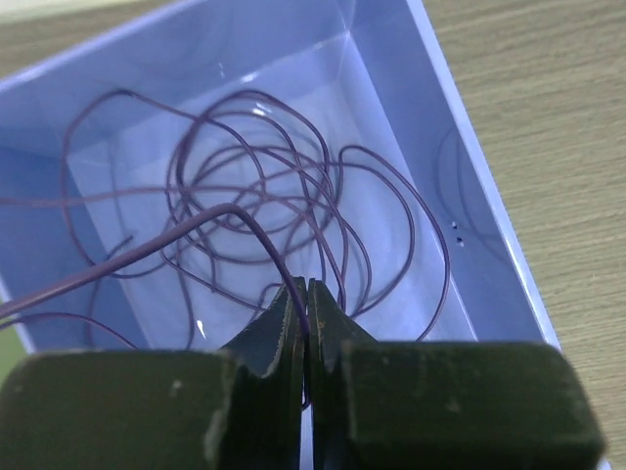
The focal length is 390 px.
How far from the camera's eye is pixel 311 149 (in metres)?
0.191

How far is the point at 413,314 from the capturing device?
0.197 metres

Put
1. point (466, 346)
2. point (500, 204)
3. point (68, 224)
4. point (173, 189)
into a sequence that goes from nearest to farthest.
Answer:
point (466, 346), point (500, 204), point (68, 224), point (173, 189)

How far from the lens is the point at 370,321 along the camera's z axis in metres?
0.197

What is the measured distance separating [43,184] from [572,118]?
25.3cm

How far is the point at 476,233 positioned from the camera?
0.462ft

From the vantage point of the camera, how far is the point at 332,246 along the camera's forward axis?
0.195 metres

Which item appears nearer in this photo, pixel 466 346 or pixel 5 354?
pixel 466 346

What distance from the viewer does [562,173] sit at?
193mm

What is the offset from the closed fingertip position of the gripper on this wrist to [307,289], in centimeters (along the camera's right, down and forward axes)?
(0.1, -0.1, -2.2)

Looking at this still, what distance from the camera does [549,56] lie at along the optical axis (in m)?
0.189

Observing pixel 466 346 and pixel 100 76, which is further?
pixel 100 76

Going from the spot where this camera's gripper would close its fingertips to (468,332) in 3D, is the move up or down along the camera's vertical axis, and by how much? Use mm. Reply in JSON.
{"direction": "down", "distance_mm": 31}

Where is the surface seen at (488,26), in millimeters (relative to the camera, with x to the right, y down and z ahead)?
(87, -104, 189)

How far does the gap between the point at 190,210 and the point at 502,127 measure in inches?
6.40

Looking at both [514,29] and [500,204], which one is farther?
[514,29]

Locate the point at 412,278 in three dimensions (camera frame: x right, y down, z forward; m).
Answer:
(0.050, 0.021, 0.195)

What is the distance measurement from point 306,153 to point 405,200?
5.5cm

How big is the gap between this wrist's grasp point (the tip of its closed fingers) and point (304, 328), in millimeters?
57

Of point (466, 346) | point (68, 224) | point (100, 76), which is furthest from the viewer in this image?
point (68, 224)

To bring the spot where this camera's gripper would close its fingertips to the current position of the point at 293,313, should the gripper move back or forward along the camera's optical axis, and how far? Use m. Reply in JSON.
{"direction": "back", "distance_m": 0.048}

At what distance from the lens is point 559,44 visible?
0.189 metres

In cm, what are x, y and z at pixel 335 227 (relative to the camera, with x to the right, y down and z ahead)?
(1.1, -0.5, 19.4)

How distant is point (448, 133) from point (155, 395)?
0.406 feet

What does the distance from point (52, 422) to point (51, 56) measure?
22.9cm

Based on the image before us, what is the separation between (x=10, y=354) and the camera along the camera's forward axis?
0.675ft
